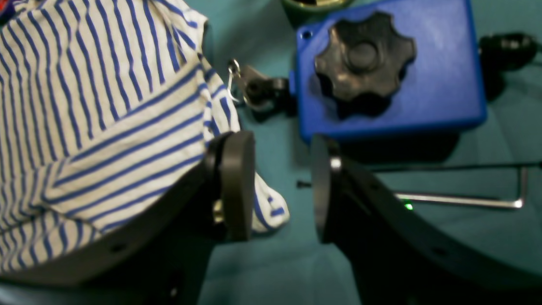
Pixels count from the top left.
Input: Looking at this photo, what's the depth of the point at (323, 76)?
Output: 6.9 inches
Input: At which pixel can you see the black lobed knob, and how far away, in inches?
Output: (363, 58), 6.4 inches
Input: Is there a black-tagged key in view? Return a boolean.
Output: False
